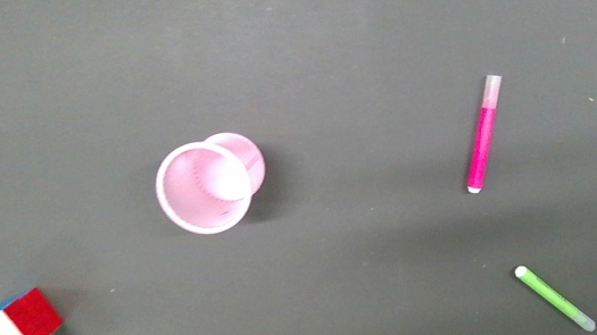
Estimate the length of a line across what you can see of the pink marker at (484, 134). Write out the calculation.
Real size ≈ 13.1 cm
Edges: (474, 192), (495, 75)
Size in the image = √((495 - 474)² + (192 - 75)²) = 119 px
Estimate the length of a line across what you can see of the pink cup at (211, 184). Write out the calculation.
Real size ≈ 11.9 cm
Edges: (160, 201), (264, 168)
Size in the image = √((264 - 160)² + (201 - 168)²) = 109 px
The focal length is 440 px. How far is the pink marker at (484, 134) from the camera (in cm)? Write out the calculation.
Depth = focal length × real size / size in the image = 440 × 13.1 / 119 = 48.4 cm
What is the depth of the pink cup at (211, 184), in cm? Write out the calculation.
Depth = focal length × real size / size in the image = 440 × 11.9 / 109 = 48.0 cm
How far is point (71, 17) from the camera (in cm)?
46.9
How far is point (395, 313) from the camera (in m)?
0.567
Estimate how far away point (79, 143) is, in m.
0.507
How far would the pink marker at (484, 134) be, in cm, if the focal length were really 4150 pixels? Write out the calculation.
Depth = focal length × real size / size in the image = 4150 × 13.1 / 119 = 456.8 cm
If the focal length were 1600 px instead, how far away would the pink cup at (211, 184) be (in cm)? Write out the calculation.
Depth = focal length × real size / size in the image = 1600 × 11.9 / 109 = 174.7 cm
